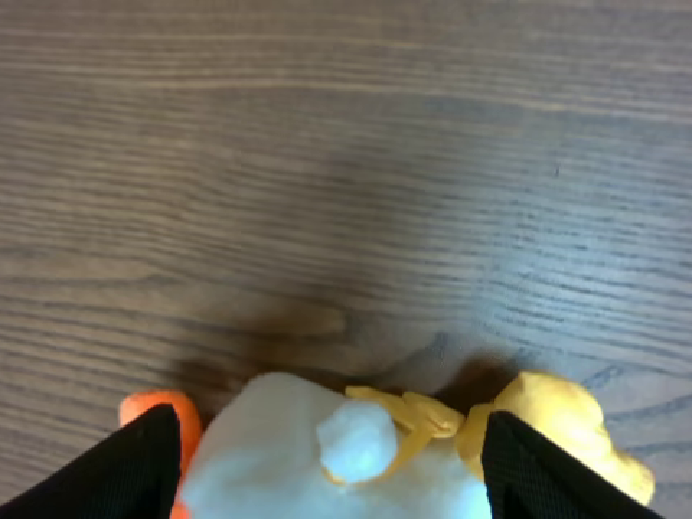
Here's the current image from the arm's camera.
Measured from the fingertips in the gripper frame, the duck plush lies 1 mm to the right, 31 mm down and 16 mm forward.
